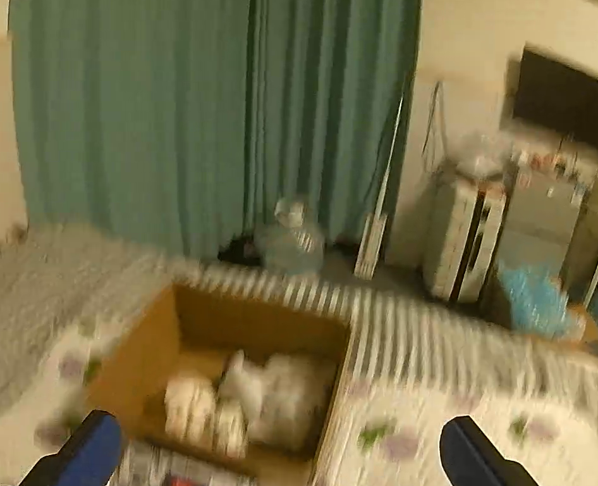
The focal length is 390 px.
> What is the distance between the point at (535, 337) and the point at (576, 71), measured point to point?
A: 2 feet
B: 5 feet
B
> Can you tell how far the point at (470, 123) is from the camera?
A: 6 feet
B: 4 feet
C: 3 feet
A
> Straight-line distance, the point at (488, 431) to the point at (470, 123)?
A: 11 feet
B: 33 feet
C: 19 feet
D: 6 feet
D
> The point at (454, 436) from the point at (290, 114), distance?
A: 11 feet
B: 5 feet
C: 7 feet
C
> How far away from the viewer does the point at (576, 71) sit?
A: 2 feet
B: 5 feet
B
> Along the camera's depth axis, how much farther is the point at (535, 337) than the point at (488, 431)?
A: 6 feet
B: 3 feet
B
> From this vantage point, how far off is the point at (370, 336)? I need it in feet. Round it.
2 feet.
